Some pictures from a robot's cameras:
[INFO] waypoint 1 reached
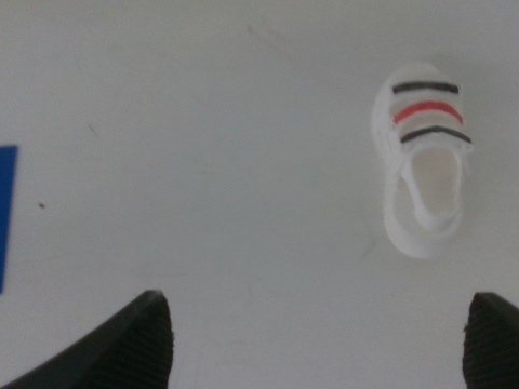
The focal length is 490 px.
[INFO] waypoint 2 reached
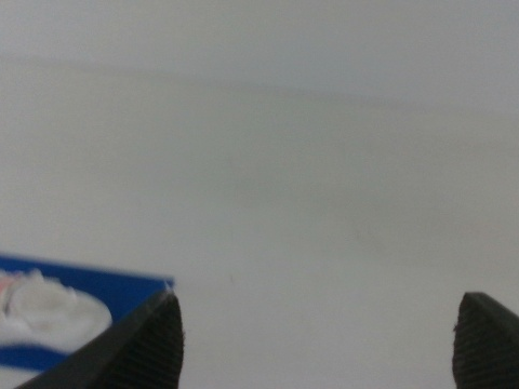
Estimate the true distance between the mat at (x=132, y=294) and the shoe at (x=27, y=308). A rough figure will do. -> Measured in 3D, the distance from the mat at (x=132, y=294) to the shoe at (x=27, y=308) is 86 mm.
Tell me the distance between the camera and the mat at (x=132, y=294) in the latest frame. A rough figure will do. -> The photo places the mat at (x=132, y=294) in the latest frame at a depth of 438 mm.
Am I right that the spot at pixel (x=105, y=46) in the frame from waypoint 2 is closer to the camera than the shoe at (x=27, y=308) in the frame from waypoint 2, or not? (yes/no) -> No
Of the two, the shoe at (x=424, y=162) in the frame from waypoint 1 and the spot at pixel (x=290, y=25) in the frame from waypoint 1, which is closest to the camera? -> Between the spot at pixel (x=290, y=25) in the frame from waypoint 1 and the shoe at (x=424, y=162) in the frame from waypoint 1, the nearer to the camera turns out to be the shoe at (x=424, y=162) in the frame from waypoint 1.
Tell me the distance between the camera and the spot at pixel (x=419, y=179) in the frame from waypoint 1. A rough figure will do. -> As far as I can tell, the spot at pixel (x=419, y=179) in the frame from waypoint 1 is 265 mm from the camera.
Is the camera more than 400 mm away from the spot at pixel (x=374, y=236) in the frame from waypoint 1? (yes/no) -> No
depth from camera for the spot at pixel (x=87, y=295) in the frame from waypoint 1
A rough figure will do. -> The depth of the spot at pixel (x=87, y=295) in the frame from waypoint 1 is 306 mm.
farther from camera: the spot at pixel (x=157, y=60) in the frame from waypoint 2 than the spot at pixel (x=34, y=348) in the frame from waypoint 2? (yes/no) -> Yes
